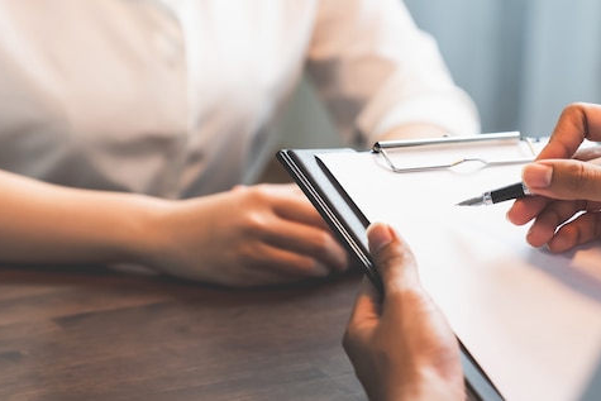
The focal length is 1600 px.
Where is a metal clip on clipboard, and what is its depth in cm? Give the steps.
Position in the image: (446, 142)
Edges: (372, 152), (534, 148)
Span in pixels = √((534 - 372)² + (152 - 148)²) = 162 px
True span ≈ 10.2 cm
Depth = focal length × true span / span in pixels = 1600 × 10.2 / 162 = 100.7 cm
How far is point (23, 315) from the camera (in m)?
1.048
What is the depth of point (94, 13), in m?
1.364
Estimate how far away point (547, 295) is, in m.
0.877
